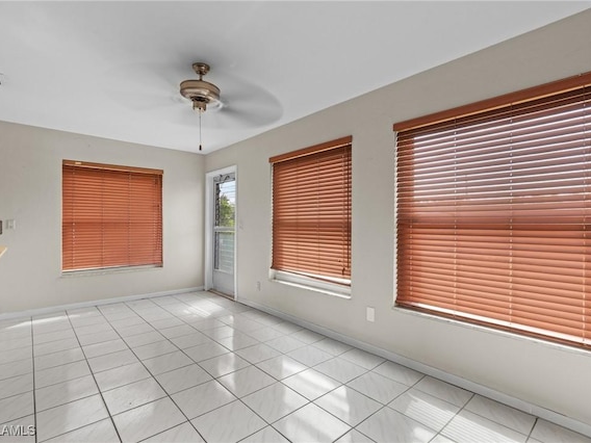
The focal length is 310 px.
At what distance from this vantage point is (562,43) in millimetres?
1952

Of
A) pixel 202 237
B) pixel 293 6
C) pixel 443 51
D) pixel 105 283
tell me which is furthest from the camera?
pixel 202 237

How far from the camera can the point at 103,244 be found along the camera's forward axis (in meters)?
4.81

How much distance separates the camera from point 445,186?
99.5 inches

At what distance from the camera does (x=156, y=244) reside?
17.4 feet

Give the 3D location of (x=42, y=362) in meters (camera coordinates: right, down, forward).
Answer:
(-2.26, 1.26, 2.81)

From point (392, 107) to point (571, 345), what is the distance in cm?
219

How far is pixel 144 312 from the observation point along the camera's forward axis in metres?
4.36

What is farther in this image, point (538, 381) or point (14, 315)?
point (14, 315)

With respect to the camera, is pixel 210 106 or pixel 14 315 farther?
pixel 14 315

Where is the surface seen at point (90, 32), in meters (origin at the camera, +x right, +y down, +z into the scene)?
(-1.37, -1.26, 2.10)

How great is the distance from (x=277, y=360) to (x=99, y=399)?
138cm

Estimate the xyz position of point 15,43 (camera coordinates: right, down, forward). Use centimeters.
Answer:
(-198, -126, 222)

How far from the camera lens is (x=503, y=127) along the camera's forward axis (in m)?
2.24

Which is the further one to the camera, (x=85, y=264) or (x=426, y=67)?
(x=85, y=264)

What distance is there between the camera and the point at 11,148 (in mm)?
3974

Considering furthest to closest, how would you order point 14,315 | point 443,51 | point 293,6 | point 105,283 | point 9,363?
1. point 105,283
2. point 14,315
3. point 9,363
4. point 443,51
5. point 293,6

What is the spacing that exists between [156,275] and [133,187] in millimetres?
1474

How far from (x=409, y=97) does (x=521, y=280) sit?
1.70 meters

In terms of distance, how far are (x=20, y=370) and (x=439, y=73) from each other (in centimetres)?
427

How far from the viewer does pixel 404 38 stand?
2177 millimetres

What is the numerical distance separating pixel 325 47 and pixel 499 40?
1.21 metres

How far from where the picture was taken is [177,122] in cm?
394
